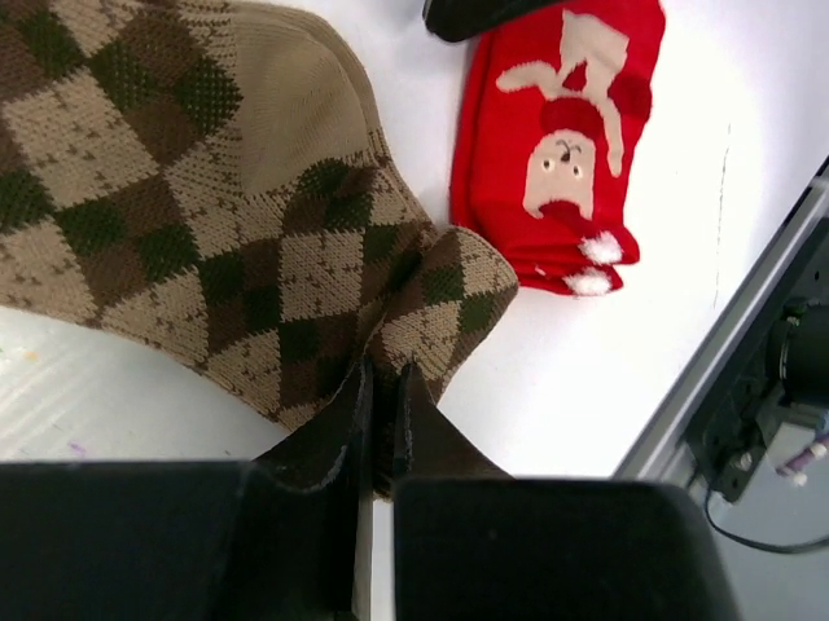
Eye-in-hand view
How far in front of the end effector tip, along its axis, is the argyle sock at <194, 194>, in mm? Approx. 20 mm.
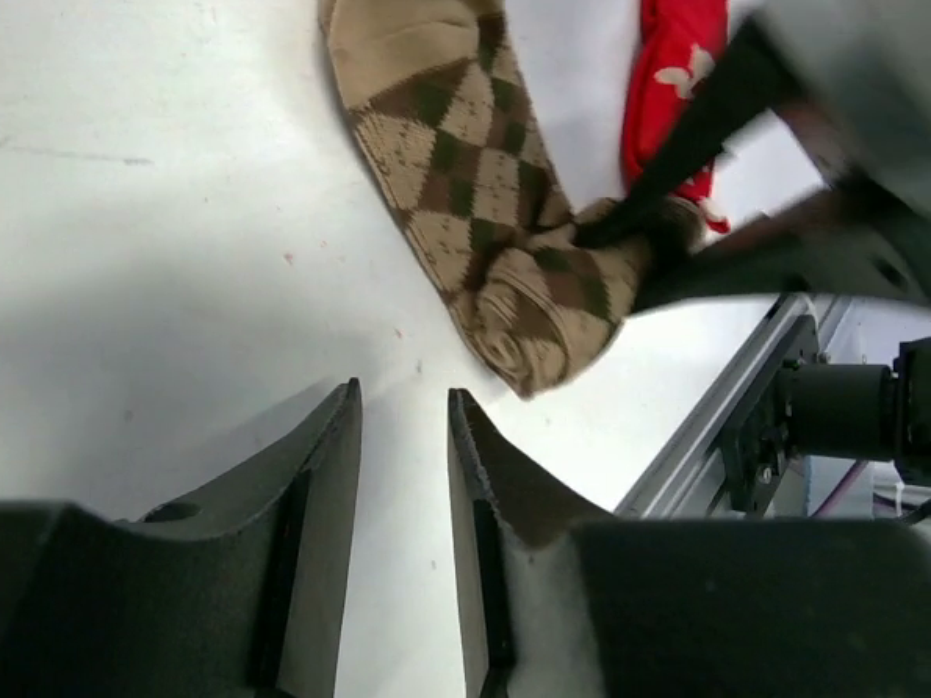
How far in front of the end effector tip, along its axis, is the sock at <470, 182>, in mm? Approx. 81 mm.
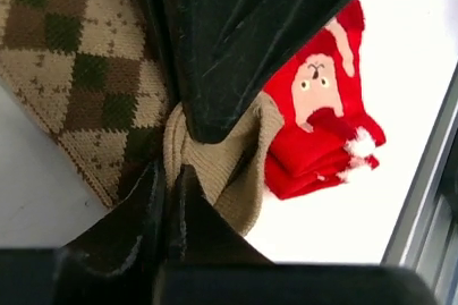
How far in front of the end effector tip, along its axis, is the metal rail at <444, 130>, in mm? Approx. 119 mm.
